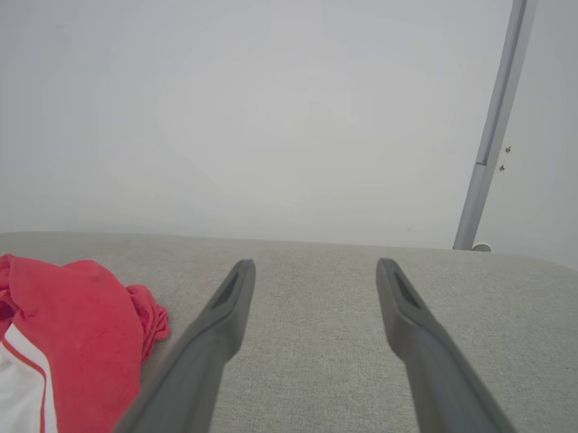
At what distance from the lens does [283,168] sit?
1.957 ft

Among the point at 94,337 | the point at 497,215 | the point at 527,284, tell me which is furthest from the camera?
the point at 497,215

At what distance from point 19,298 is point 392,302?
0.285 metres

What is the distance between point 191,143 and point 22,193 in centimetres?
44.6

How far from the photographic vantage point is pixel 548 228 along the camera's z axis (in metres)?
0.601

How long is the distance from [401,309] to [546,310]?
0.382 metres

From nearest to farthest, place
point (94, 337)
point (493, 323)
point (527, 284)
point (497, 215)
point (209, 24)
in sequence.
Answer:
point (94, 337) → point (493, 323) → point (527, 284) → point (209, 24) → point (497, 215)

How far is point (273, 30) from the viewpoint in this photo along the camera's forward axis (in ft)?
1.622

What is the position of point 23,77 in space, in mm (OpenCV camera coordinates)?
(-518, -272, 586)

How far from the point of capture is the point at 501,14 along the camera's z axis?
43.7 cm

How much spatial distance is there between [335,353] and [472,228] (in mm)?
511

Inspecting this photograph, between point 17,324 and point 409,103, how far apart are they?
0.578 m

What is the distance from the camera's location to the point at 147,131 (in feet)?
1.964

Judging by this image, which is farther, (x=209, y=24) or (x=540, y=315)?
(x=209, y=24)

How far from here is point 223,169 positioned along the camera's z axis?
24.13 inches

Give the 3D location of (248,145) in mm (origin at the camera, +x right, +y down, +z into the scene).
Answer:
(-79, -138, 585)

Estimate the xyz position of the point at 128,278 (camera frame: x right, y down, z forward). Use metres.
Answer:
(-0.208, 0.080, 0.398)

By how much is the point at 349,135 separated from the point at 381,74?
115mm

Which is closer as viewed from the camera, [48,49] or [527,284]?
[527,284]

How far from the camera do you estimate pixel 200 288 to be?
37.0 cm

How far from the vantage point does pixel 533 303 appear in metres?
0.341

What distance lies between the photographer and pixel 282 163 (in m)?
0.592
